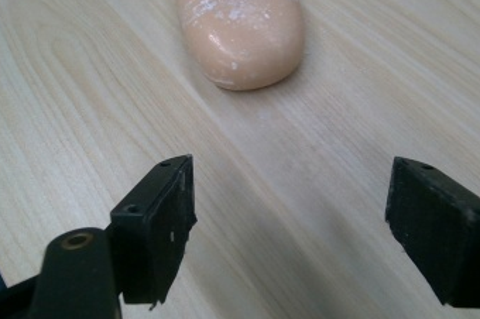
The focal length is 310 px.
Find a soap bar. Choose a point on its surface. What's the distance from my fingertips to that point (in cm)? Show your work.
Where the fingertips would meet: pixel (284, 175), depth ~ 11.2 cm
Soap bar: pixel (242, 17), depth ~ 13.1 cm
Ahead = object depth - fingertip depth = 13.1 - 11.2 = 1.9 cm
Right of the fingertips ~ -1.7 cm
Down from the fingertips ~ -6.7 cm
Distance = sqrt(ahead**2 + right**2 + down**2) = sqrt(1.9**2 + (-1.7)**2 + (-6.7)**2) = 7.2 cm
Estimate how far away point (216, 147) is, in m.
0.143
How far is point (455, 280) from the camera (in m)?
0.069
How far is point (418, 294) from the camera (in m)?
0.124
